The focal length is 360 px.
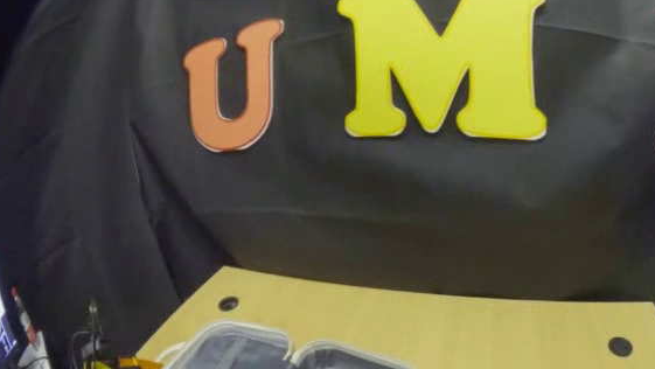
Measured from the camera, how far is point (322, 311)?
2.197ft

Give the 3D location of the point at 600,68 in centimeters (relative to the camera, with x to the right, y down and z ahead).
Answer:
(41.7, -25.8, 42.0)

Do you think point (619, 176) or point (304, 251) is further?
point (304, 251)

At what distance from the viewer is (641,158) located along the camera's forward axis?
1.399 ft

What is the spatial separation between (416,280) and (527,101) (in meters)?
0.46

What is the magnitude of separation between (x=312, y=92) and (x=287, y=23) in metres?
0.18

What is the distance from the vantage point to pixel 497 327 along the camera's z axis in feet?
1.75

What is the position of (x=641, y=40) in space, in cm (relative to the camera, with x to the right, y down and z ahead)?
(48.3, -34.1, 35.9)

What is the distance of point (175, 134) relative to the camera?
32.98 inches

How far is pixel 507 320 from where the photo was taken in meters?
0.55

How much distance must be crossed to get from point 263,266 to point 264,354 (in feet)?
1.03

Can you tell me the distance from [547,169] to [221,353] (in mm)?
710

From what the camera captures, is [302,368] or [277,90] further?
[277,90]

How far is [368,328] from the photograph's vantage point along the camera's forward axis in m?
0.59

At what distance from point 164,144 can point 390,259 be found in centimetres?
68.8

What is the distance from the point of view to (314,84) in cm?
63.5

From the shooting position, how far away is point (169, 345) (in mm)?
647

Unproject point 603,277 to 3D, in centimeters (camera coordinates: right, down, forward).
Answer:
(53.5, 18.6, 51.5)

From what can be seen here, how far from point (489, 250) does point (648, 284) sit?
1.223 feet

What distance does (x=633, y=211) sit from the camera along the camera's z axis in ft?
1.50
